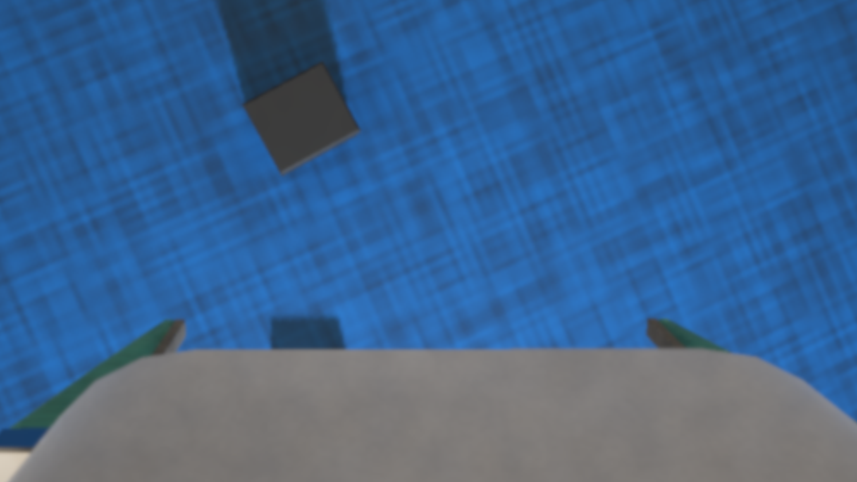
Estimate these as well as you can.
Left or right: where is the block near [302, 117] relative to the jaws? Left.
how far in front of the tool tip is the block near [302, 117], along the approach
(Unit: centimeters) 10.0 centimeters.
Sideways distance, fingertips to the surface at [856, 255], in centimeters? 19.2 centimeters to the right.
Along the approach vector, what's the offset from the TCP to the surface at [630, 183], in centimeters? 13.8 centimeters.
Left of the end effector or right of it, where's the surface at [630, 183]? Right.
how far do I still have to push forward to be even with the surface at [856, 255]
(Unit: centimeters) 14.1 centimeters.
